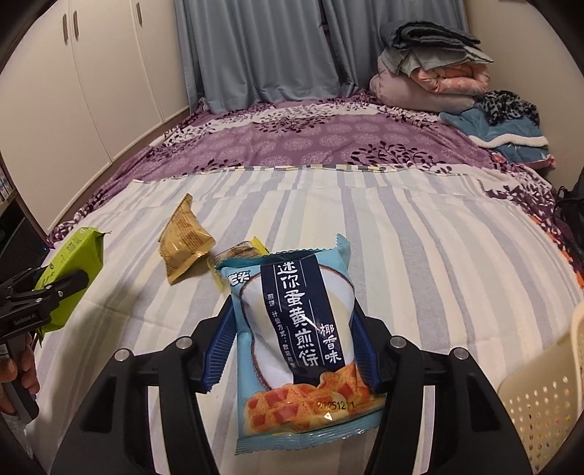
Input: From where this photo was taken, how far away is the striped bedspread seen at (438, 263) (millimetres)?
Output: ~214 mm
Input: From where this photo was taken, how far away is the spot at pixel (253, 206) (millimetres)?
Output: ~354 mm
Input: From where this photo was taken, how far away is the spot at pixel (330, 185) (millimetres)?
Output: ~483 mm
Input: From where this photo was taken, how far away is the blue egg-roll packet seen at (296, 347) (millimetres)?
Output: ~85 mm
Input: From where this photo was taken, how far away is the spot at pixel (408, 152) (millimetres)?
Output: ~591 mm
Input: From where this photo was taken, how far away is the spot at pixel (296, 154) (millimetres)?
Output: ~637 mm
